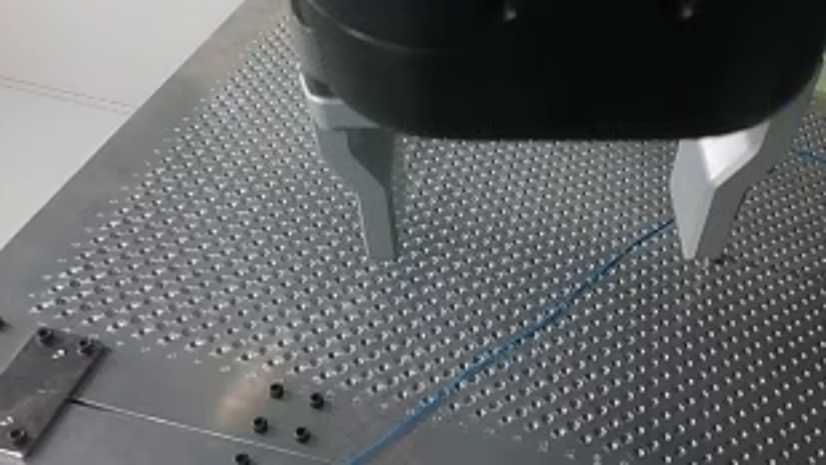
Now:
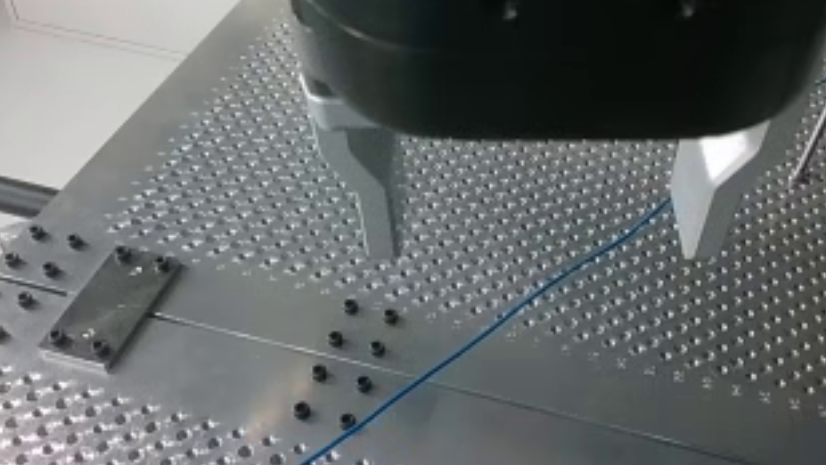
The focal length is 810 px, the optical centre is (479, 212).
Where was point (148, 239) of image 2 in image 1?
[72, 319]
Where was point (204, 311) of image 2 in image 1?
[126, 396]
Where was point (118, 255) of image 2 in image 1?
[41, 337]
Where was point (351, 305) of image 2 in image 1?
[277, 389]
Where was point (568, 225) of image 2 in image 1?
[495, 306]
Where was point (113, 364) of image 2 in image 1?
[30, 454]
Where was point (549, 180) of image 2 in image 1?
[478, 259]
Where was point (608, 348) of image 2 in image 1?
[530, 432]
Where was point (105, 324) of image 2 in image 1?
[24, 411]
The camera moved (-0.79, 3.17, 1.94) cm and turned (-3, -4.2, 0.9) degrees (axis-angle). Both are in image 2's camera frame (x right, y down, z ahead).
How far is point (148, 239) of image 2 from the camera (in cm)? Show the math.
Match in image 1: (72, 319)
Lens distortion: small
Without the rotation = (72, 319) rotated by (3, 4.2, -0.9) degrees = (147, 279)
Shift in y = 279 - 239 = 40 px
Pixels from centre = 279 - 212 = 67 px
Depth = (focal length × move down - pixels from centre × move ahead) / shift = (810 × 3.17 - 67 × 1.94) / 40 = (2567.7 - 129.98) / 40 = 2437.72 / 40 = 60.9 cm
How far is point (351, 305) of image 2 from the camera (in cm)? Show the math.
Match in image 1: (277, 389)
Lens distortion: small
Without the rotation = (277, 389) rotated by (3, 4.2, -0.9) degrees = (343, 345)
Shift in y = 345 - 305 = 40 px
Pixels from centre = 345 - 212 = 133 px
Depth = (focal length × move down - pixels from centre × move ahead) / shift = (810 × 3.17 - 133 × 1.94) / 40 = (2567.7 - 258.02) / 40 = 2309.68 / 40 = 57.7 cm
